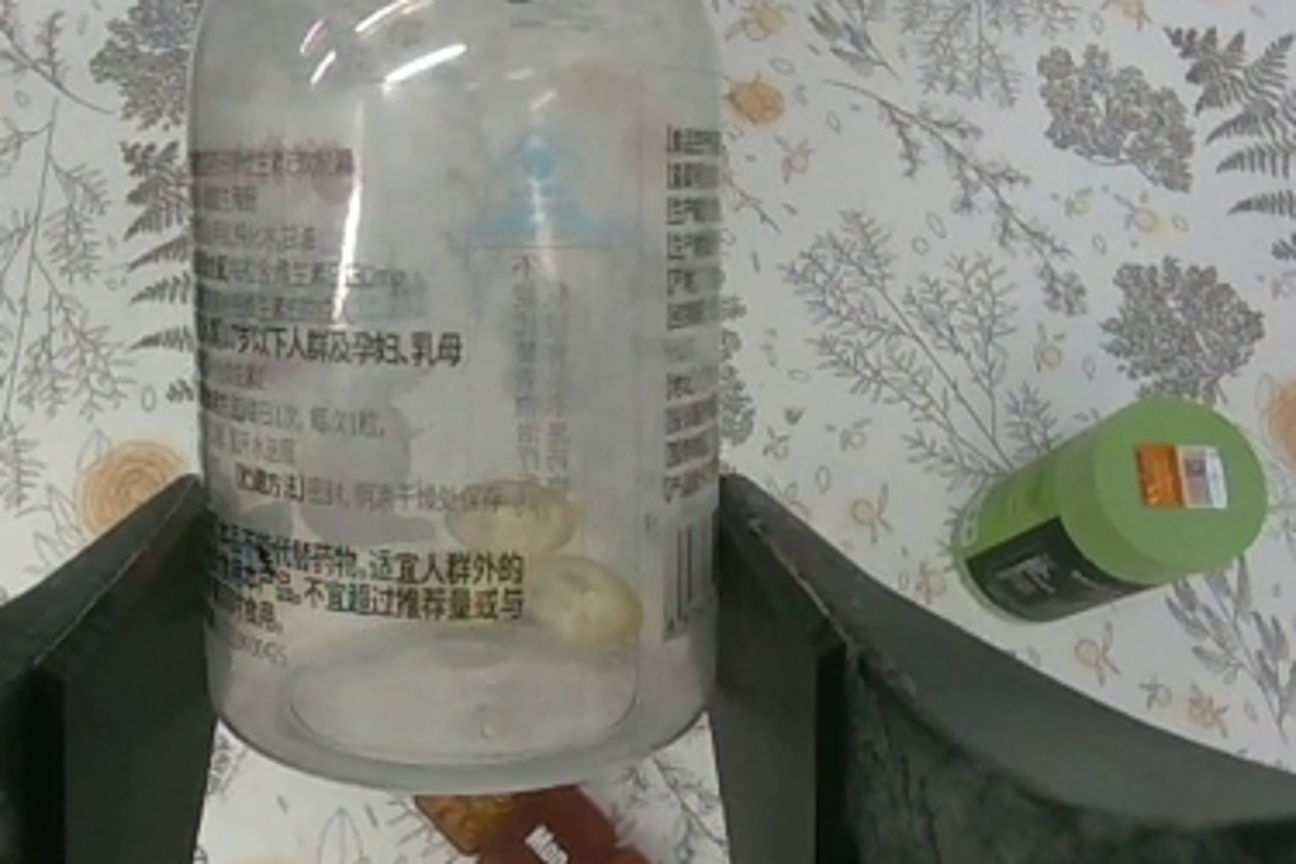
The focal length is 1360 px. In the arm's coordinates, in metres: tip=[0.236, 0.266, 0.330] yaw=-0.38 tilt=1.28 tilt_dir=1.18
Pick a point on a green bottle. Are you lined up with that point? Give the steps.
Green bottle: pixel (1142, 499)
Spot straight below the gripper: (453, 515)
Error right in the picture ≈ 0.196 m
Error up in the picture ≈ 0.064 m
Picture right, in the arm's axes = (cos(yaw), sin(yaw)) = (cos(-0.38), sin(-0.38)) = (0.929, -0.371)
Picture up, in the arm's axes = (-sin(yaw), cos(yaw)) = (0.371, 0.929)
Move = error right × picture right + error up × picture up = 0.196 × (0.929, -0.371) + 0.064 × (0.371, 0.929) = (0.206, -0.013) m
Target = tip + move = (0.236, 0.266) + (0.206, -0.013) = (0.442, 0.253) m
Distance to move = √(0.206² + (-0.013)²) = 0.206 m
Lined up (within 0.02 m)? 0.206 ≥ 0.02, so no
